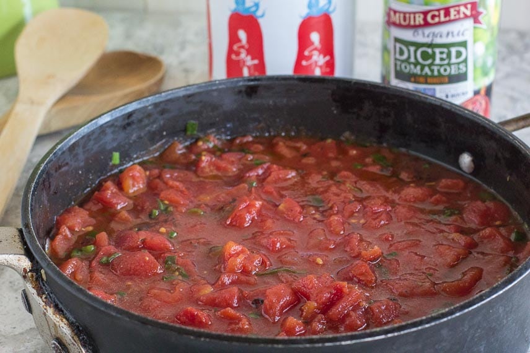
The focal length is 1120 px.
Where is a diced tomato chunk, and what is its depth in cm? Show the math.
Position in the image: (136, 264)
Opposite edges: (110, 264), (161, 266)
Apparent size = √((161 - 110)² + (266 - 264)²) = 51 px
Actual size ≈ 2.6 cm
Distance = focal length · actual size / apparent size = 1120 · 2.6 / 51 = 57.1 cm
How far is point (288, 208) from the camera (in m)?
0.622
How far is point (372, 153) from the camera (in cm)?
69.0
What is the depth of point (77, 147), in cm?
63.4
